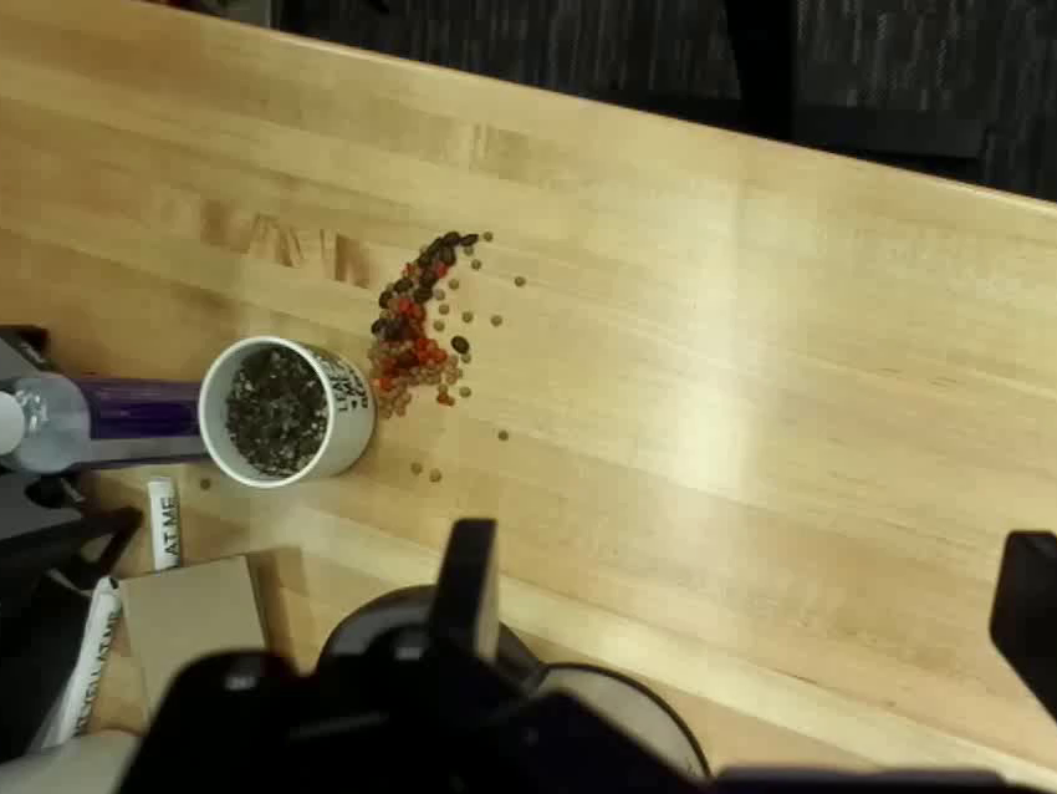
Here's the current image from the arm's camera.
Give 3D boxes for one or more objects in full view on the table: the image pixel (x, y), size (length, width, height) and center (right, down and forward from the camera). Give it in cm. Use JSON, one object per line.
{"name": "white paper cup", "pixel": [350, 400], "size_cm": [8.0, 7.7, 5.5], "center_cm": [-13.0, 0.8, 52.1]}

